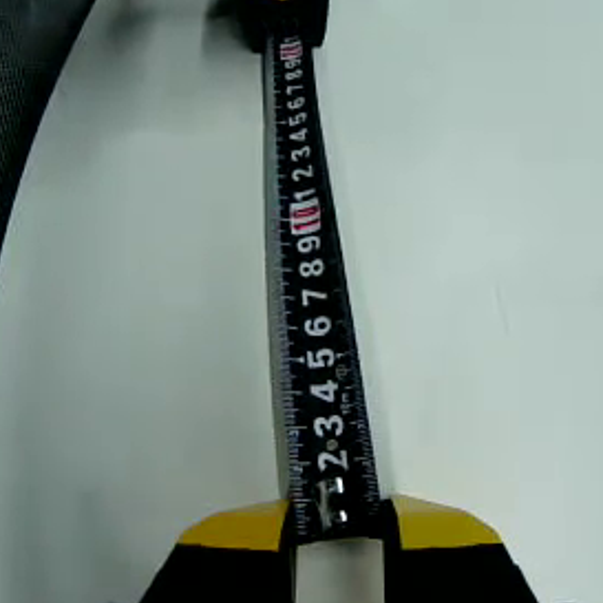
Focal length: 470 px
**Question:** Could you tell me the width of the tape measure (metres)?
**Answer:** 0.024

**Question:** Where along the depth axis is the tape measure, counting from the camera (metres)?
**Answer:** 0.126

